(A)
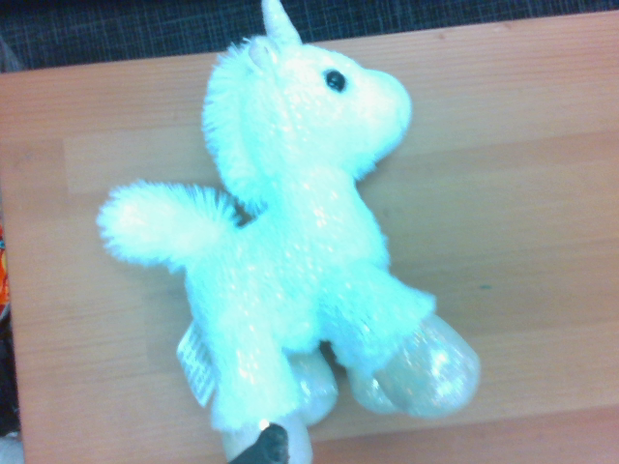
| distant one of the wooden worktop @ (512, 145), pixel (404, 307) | the wooden worktop @ (512, 145) |
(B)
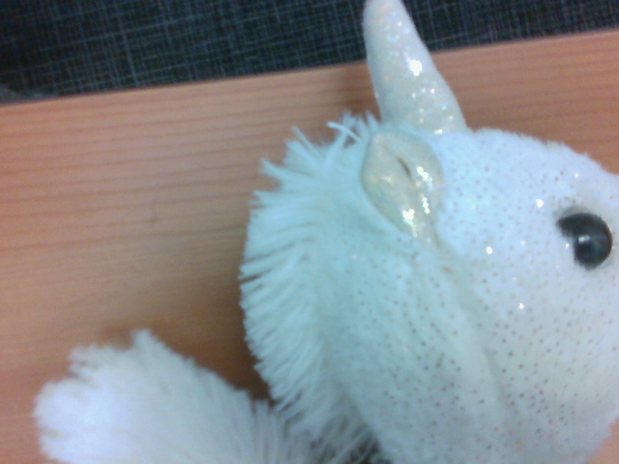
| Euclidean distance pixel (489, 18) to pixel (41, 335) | 55.0 centimetres |
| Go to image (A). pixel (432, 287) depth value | 31.9 centimetres |
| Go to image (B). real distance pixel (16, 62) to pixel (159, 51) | 13.4 centimetres |
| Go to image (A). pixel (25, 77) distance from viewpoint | 31.7 centimetres |
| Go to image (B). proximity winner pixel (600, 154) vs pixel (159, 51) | pixel (600, 154) |
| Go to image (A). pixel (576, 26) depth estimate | 33.2 centimetres |
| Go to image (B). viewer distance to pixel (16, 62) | 55.8 centimetres |
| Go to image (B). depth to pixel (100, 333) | 14.3 centimetres |
